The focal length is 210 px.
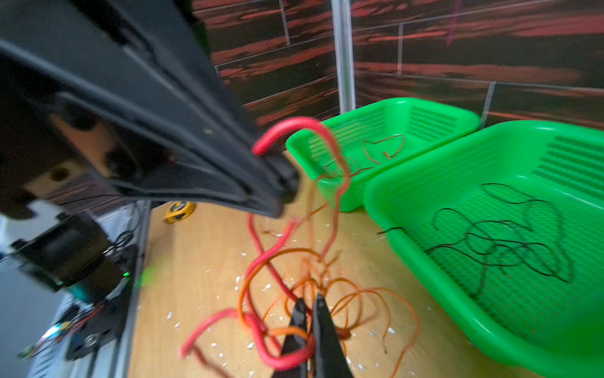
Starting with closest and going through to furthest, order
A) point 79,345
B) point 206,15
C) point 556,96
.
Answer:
point 79,345 < point 556,96 < point 206,15

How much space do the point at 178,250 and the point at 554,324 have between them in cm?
57.9

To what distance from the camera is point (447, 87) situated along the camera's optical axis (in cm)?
48.9

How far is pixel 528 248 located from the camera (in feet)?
0.970

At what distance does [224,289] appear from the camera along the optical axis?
0.347 m

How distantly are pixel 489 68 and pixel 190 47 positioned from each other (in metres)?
0.544

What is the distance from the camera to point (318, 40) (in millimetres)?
692

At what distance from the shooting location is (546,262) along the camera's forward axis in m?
0.278

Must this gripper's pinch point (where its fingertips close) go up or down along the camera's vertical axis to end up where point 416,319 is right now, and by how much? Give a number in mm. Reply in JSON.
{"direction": "down", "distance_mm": 105}

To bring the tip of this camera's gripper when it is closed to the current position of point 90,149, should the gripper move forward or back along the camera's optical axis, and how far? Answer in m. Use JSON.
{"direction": "back", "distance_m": 0.022}

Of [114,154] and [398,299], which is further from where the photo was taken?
[398,299]

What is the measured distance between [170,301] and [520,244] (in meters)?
0.545

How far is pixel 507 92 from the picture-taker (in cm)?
40.0

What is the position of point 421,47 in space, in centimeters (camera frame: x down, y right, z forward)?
(-31.1, 26.9, 50.5)

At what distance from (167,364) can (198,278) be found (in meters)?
0.117

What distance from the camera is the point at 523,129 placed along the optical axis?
1.238 ft

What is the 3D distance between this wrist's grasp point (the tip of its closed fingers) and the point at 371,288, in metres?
0.245

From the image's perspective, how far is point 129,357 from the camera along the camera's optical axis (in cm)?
29.5

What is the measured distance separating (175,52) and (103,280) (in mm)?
451

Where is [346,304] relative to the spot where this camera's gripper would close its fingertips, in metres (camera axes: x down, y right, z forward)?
(0.103, 0.054, 0.198)

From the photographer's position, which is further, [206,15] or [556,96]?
[206,15]

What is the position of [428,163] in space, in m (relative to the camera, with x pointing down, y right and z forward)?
(-0.036, 0.199, 0.352)

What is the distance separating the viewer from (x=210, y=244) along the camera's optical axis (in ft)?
1.423

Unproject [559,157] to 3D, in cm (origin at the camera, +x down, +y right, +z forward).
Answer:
(-4.6, 42.1, 35.4)

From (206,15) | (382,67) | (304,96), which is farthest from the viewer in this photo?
(304,96)

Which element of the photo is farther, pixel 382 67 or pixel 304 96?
pixel 304 96

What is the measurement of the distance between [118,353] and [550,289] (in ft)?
1.885
